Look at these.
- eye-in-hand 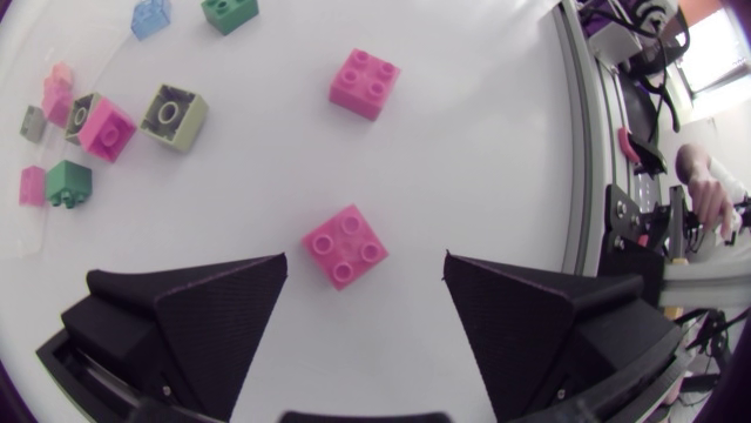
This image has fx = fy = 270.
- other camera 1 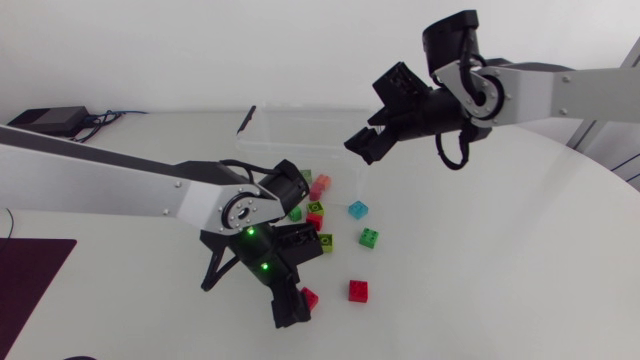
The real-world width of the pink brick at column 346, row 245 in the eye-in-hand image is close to 31 millimetres.
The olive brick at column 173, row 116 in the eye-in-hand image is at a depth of 114 millimetres.
